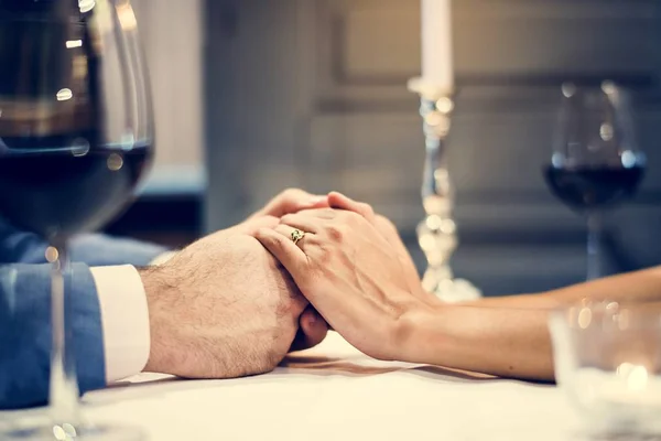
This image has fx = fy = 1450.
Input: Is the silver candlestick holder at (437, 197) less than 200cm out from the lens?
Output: yes
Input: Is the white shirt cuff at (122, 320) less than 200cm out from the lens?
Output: yes
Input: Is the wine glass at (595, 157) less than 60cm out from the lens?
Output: no
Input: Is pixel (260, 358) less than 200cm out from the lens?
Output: yes
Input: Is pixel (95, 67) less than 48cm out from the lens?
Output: no
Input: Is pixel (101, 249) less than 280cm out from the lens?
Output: yes
